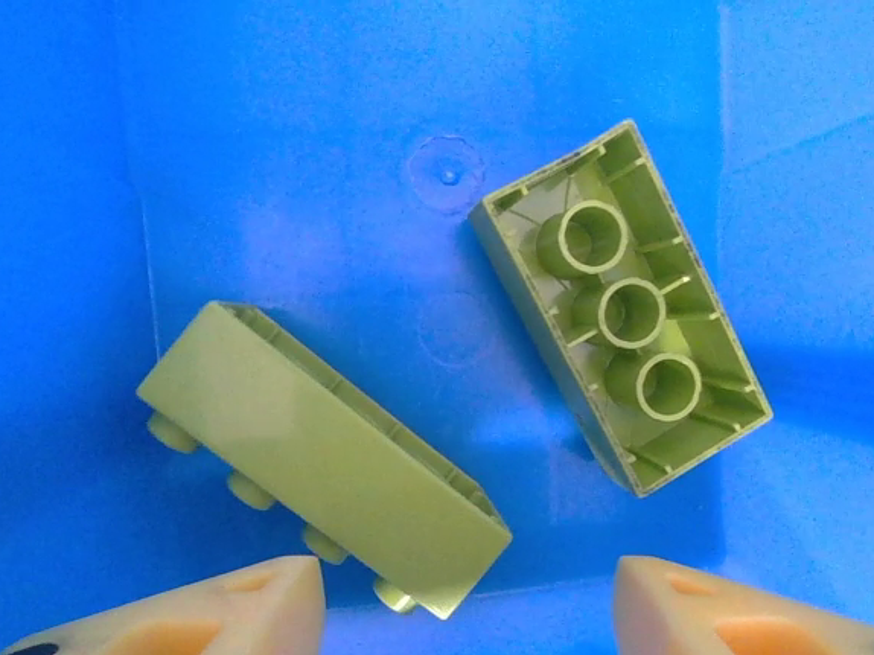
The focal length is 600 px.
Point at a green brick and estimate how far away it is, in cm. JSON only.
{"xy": [241, 389], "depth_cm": 9.5}
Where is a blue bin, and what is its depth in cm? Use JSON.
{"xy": [285, 156], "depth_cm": 12.0}
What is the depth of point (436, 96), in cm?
12.3
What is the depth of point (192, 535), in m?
0.122
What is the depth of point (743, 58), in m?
0.128
